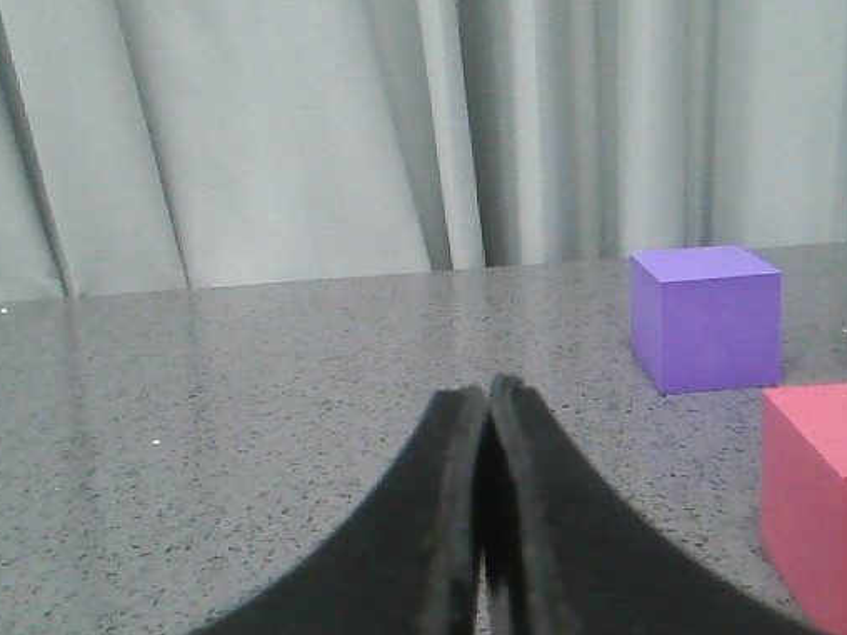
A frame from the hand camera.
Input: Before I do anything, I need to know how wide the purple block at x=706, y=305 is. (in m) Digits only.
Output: 0.078
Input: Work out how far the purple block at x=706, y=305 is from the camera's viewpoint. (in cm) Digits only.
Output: 40.3
